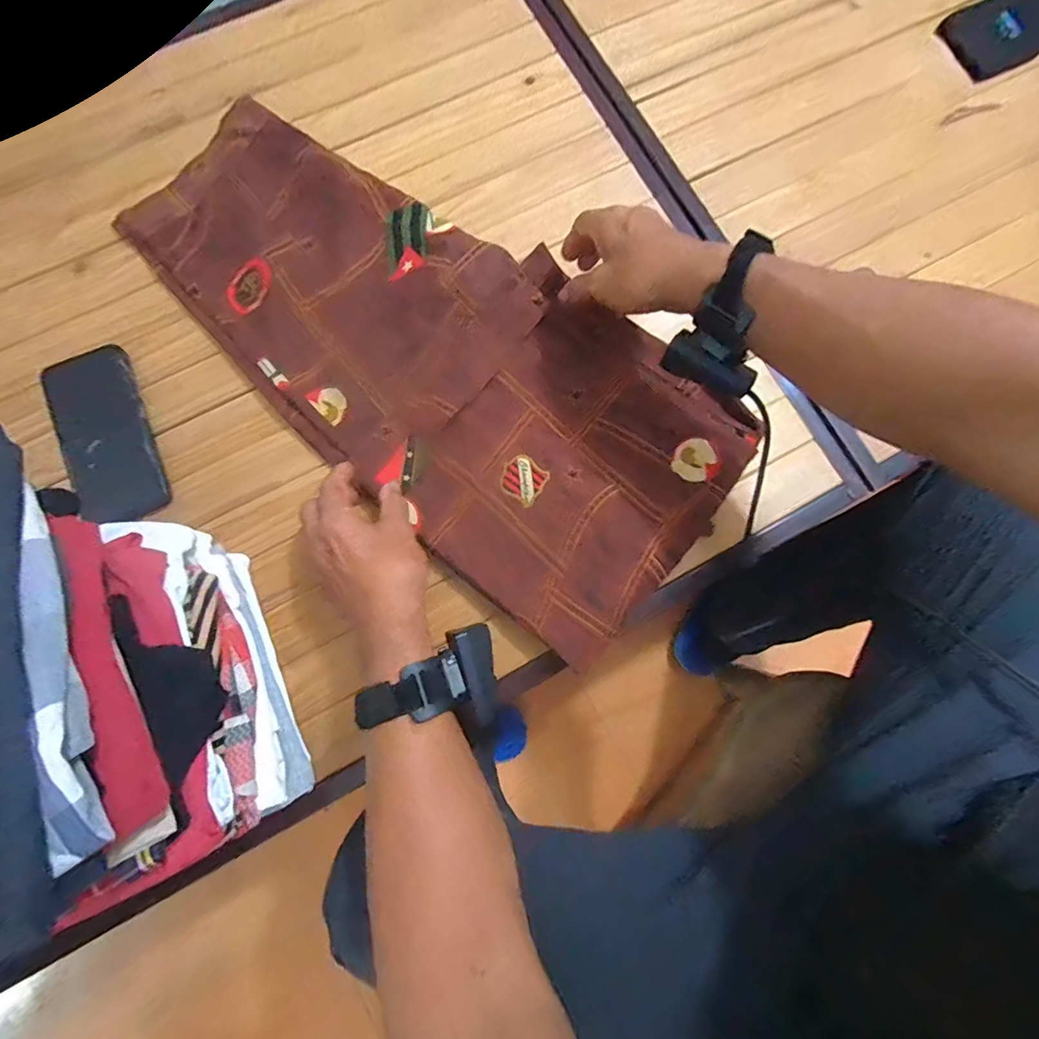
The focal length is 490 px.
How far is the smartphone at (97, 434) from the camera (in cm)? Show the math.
Opposite edges: (79, 354), (131, 521)
Real size parallel to the image plane ≈ 15.8 cm
Size in pixels = √((131 − 79)² + (521 − 354)²) = 175 px
Distance = focal length × real size / size in pixels = 490 × 15.8 / 175 = 44.2 cm
